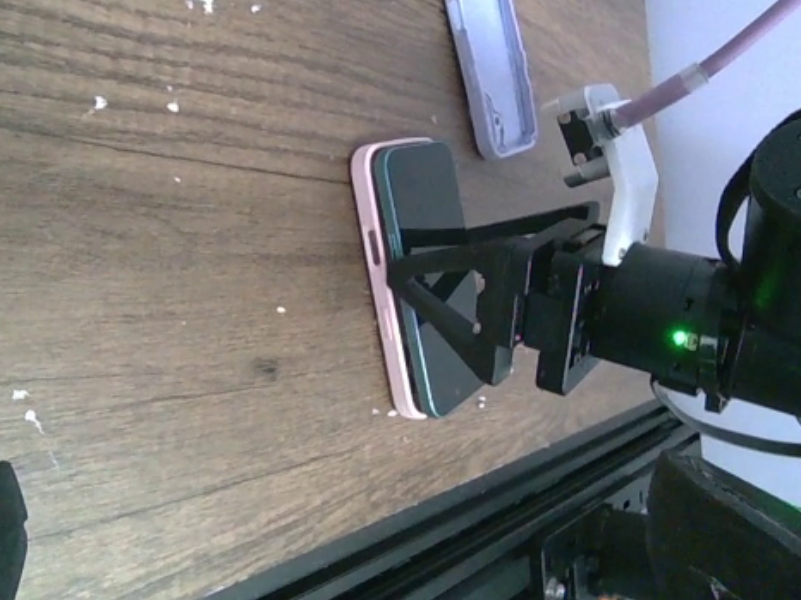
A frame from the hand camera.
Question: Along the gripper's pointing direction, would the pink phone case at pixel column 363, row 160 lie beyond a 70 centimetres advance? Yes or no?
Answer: No

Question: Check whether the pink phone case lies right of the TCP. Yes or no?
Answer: Yes

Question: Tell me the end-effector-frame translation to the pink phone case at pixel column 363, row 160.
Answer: 1.7 centimetres right / 3.3 centimetres down / 26.8 centimetres forward

